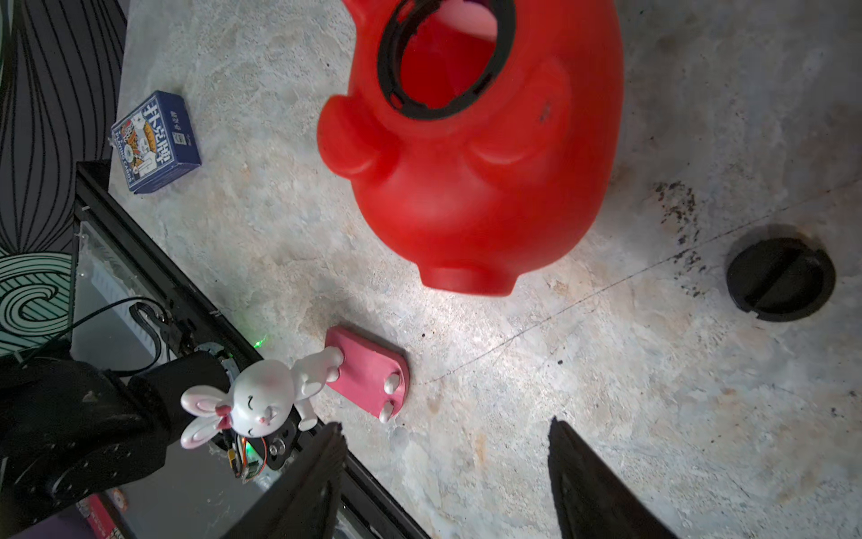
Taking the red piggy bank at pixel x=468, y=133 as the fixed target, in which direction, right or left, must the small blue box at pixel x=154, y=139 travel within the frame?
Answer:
right
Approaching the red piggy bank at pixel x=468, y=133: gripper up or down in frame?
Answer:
up
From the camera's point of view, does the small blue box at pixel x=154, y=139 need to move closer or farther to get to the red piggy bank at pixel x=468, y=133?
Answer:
closer
